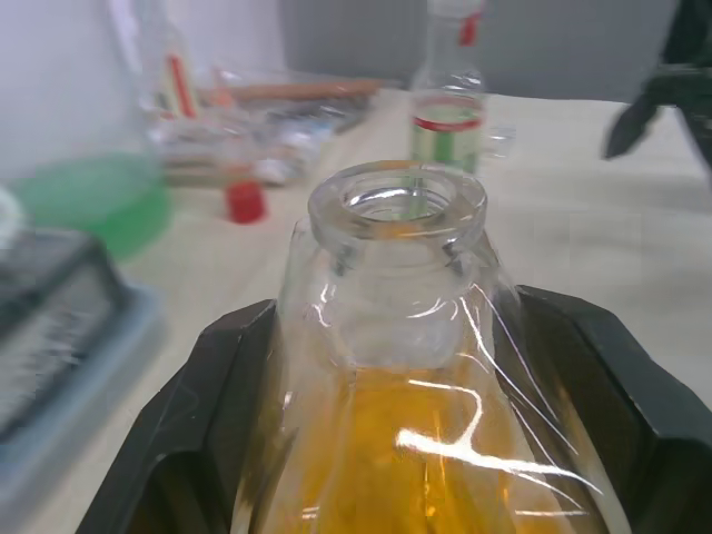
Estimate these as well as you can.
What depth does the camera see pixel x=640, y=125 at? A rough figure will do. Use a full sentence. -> The photo places pixel x=640, y=125 at a depth of 30 centimetres.
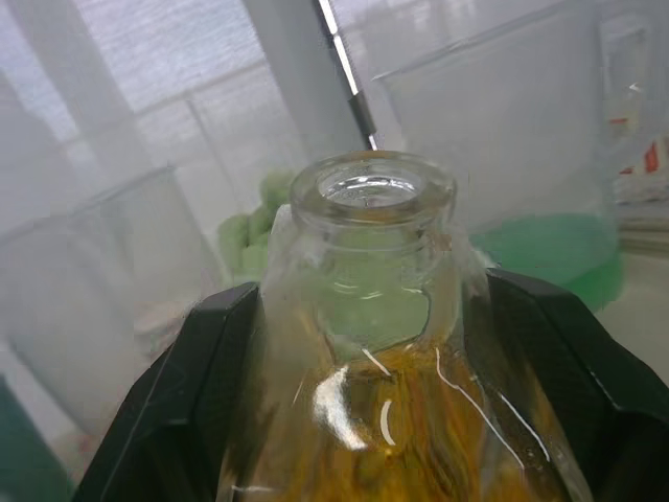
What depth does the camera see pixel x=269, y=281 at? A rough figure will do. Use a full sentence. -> The photo places pixel x=269, y=281 at a depth of 10 centimetres.
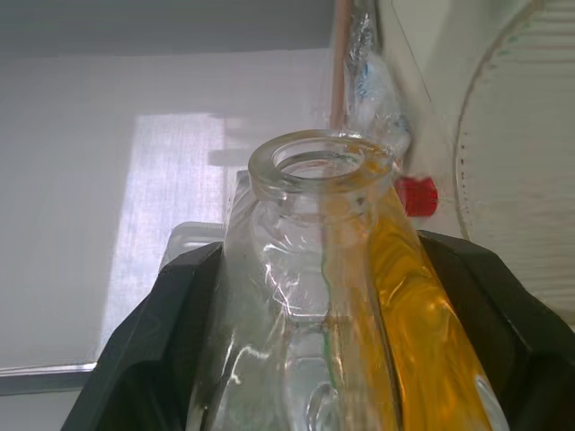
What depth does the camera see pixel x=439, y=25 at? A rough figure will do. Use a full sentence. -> The photo places pixel x=439, y=25 at a depth of 29 centimetres.
